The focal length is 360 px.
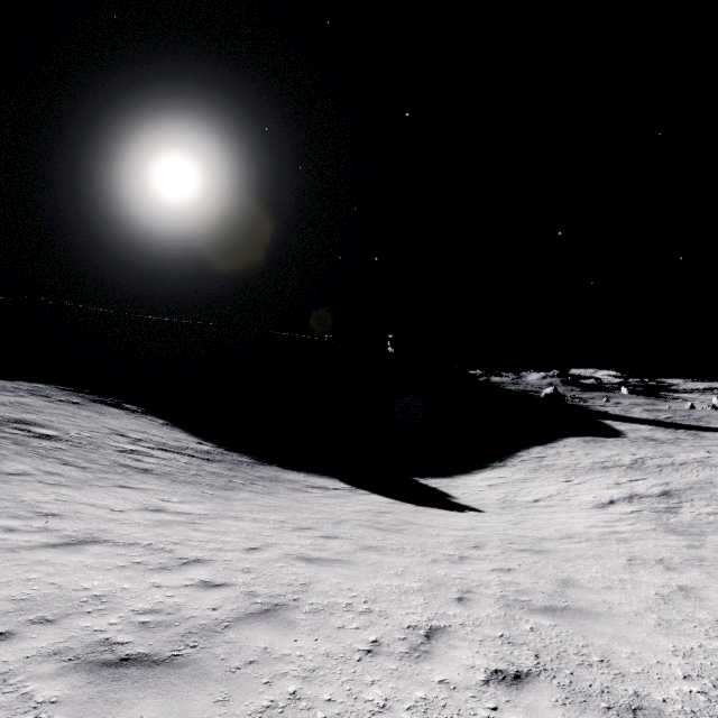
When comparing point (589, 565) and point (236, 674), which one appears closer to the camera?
point (236, 674)

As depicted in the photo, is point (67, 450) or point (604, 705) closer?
point (604, 705)

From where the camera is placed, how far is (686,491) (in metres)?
17.6

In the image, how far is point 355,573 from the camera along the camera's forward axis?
6656 mm

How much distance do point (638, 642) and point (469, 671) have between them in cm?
280

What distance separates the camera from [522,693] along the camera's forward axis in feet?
11.8

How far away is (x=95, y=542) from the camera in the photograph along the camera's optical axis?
6.57 meters

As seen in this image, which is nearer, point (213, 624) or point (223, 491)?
point (213, 624)

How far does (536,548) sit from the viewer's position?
9.84 m

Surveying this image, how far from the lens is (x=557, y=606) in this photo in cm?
590

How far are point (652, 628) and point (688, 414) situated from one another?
2729 inches

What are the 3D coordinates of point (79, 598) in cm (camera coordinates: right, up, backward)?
(-351, -300, -450)

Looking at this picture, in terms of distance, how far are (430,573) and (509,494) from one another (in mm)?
14949

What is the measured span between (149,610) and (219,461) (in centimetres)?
1666

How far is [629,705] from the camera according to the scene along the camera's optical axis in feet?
11.8

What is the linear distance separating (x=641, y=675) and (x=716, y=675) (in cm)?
91

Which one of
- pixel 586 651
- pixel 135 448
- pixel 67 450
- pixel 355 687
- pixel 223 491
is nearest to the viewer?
pixel 355 687

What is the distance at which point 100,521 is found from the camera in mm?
7953

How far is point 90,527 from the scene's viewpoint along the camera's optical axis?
24.2ft

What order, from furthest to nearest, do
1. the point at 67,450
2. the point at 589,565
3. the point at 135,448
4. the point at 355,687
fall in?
the point at 135,448 > the point at 67,450 > the point at 589,565 > the point at 355,687

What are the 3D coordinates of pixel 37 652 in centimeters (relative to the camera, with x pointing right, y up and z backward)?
(-309, -282, -346)

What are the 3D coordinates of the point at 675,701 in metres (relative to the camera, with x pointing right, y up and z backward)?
(3.27, -3.53, -3.70)

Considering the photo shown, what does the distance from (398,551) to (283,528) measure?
120 inches
